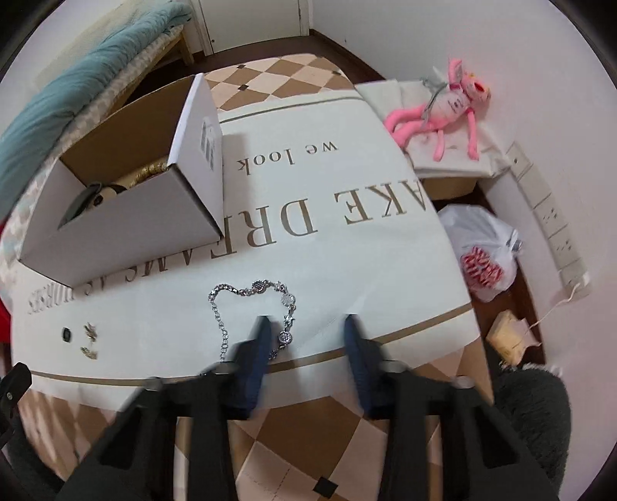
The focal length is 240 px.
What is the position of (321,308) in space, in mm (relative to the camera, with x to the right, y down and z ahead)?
(8, 26, 132)

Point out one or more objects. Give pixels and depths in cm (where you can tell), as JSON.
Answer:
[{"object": "white cardboard box", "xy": [127, 231], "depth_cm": 11.0}, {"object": "plastic bag", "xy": [482, 254], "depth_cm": 42.9}, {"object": "power strip", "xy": [552, 224]}, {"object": "black ring", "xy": [66, 333]}, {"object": "silver bracelet", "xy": [255, 308]}, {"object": "pink plush toy", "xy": [451, 108], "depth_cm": 46.7}]

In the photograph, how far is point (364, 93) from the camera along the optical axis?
59.4cm

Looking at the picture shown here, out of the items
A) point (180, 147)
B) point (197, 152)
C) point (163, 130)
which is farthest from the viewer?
point (163, 130)

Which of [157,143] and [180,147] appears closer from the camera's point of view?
[180,147]

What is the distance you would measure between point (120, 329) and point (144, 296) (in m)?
0.04

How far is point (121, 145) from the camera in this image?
0.503 ft

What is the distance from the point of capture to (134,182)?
17.1 cm

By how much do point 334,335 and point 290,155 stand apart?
0.454ft

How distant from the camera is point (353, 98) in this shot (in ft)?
0.69

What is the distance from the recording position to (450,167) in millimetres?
479

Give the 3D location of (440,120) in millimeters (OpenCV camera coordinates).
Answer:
(382, -404, 510)

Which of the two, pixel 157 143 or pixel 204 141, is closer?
pixel 204 141

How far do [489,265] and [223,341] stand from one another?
527mm

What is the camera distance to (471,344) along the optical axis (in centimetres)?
11.8

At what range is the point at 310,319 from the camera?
5.12 inches

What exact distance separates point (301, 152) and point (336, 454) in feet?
0.69

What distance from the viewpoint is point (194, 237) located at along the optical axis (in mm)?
138
